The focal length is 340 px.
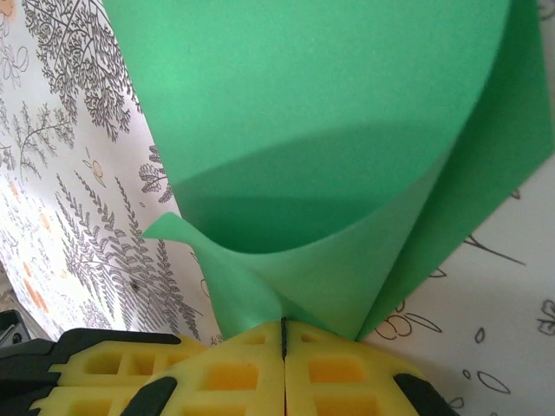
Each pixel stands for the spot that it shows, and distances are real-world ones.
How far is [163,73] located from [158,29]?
1.1 cm

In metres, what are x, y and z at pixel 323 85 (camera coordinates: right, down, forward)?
(0.008, -0.023, 0.065)

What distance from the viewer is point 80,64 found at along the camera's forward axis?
4.71 inches

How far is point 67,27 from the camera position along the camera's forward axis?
11.7cm

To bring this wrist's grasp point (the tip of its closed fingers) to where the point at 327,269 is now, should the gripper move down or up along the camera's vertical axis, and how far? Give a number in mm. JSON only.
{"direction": "up", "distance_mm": 21}

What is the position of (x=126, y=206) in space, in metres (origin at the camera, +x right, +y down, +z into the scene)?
(-0.062, 0.000, 0.136)

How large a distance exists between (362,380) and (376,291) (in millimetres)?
18

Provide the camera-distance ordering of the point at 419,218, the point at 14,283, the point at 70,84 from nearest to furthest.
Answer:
the point at 419,218
the point at 70,84
the point at 14,283

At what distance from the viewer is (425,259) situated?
61 millimetres

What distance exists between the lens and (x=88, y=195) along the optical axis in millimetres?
160

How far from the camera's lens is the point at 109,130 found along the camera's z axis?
4.82 inches

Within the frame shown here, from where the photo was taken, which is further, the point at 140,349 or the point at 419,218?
the point at 140,349

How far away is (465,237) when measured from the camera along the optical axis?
55mm

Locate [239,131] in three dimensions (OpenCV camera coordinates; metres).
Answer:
(-0.010, -0.019, 0.082)

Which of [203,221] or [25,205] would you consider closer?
[203,221]

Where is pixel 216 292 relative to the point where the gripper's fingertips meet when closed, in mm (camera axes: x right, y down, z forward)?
(-22, -7, 19)

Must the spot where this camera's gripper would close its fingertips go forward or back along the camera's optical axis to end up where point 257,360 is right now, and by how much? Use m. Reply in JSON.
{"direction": "back", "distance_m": 0.024}

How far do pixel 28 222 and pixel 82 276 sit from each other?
95mm

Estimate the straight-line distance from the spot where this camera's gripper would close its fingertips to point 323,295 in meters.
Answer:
0.021

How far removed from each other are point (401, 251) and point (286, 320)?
0.038m

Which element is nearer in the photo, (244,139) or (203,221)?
(244,139)

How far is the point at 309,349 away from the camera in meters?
0.073

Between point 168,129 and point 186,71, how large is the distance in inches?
0.76

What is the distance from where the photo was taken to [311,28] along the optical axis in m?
0.062

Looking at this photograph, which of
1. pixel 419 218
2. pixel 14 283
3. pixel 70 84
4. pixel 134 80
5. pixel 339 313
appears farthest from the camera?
pixel 14 283

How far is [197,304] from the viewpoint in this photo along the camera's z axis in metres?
0.125

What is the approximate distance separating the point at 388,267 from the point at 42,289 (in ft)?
1.261
